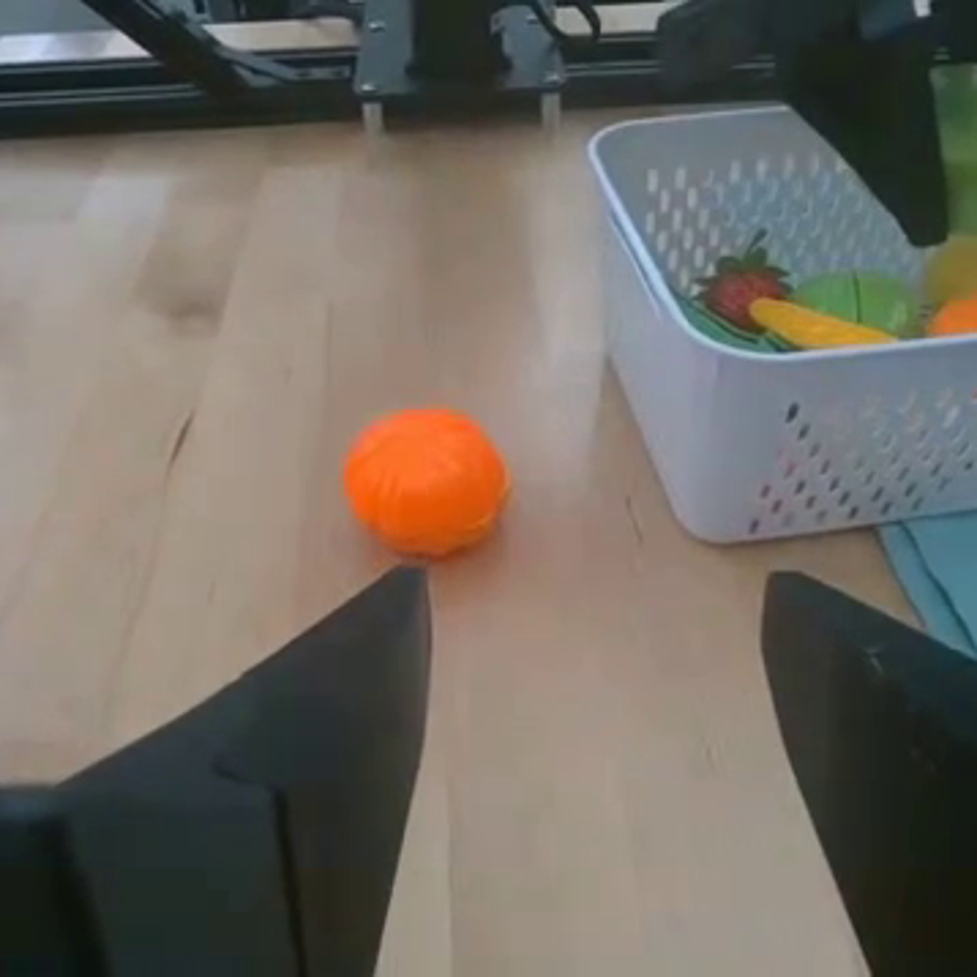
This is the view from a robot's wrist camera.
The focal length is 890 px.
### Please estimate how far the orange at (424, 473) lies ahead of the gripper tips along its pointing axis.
16.4 cm

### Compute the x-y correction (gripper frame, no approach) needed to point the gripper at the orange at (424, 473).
left 3.8 cm / down 4.0 cm

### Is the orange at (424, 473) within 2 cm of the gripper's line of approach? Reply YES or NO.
NO

